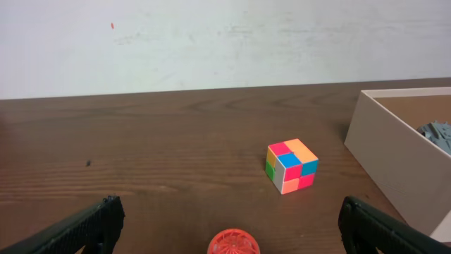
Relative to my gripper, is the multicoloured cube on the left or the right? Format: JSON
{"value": "right"}
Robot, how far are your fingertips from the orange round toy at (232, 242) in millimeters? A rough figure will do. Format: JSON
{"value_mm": 157}
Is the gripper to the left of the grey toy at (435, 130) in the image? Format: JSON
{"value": true}
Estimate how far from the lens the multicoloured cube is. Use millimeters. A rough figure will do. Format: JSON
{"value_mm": 291}
